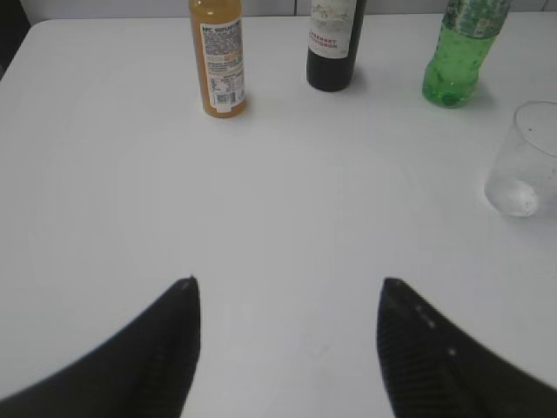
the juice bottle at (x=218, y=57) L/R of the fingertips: left
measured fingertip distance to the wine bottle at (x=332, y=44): 42.6 centimeters
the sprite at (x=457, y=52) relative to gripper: right: 18.9 centimeters, up: 5.5 centimeters, forward: 39.8 centimeters
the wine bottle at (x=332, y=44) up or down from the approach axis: up
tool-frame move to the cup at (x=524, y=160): right: 21.1 centimeters, down: 3.1 centimeters, forward: 26.8 centimeters
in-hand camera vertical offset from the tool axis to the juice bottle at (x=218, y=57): up: 5.3 centimeters
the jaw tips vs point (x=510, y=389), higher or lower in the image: higher
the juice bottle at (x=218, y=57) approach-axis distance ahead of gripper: 36.4 centimeters
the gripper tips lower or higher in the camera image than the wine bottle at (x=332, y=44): lower
